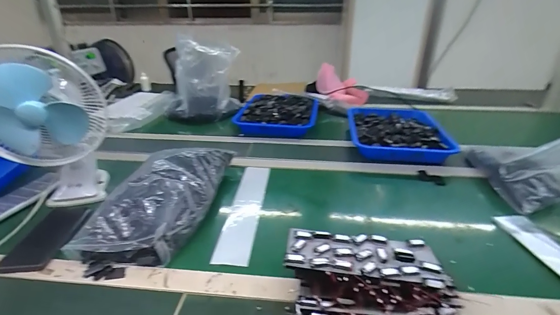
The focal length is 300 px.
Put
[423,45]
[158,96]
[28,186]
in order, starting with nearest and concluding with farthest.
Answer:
1. [28,186]
2. [158,96]
3. [423,45]

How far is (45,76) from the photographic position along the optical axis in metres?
0.501

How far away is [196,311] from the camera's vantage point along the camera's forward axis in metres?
0.410

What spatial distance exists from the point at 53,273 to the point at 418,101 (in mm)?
1303

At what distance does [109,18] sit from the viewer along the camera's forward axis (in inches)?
80.68

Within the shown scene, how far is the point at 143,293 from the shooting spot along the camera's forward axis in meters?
0.431

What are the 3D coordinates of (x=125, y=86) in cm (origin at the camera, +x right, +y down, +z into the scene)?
(-76.5, -35.0, 147.7)

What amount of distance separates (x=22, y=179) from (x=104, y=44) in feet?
4.402

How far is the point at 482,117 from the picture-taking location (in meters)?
1.193

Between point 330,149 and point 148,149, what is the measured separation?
507 mm

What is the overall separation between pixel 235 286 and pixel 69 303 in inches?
8.85

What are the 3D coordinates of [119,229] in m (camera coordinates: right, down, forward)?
(-0.270, 0.120, 0.500)

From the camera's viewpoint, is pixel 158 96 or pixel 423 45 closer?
pixel 158 96

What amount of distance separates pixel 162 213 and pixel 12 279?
23.1cm

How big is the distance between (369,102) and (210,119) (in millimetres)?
681

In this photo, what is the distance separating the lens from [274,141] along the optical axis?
88.0 cm

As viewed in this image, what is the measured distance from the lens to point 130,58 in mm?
1722

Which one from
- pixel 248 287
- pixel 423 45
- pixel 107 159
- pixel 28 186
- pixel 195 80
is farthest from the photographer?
pixel 423 45

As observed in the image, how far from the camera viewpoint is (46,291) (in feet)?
1.417

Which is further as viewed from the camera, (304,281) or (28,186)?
(28,186)

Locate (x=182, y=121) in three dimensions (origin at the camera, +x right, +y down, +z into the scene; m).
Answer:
(-0.338, -0.123, 1.028)

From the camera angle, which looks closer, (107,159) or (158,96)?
(107,159)

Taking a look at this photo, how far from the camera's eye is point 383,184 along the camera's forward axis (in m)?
0.725
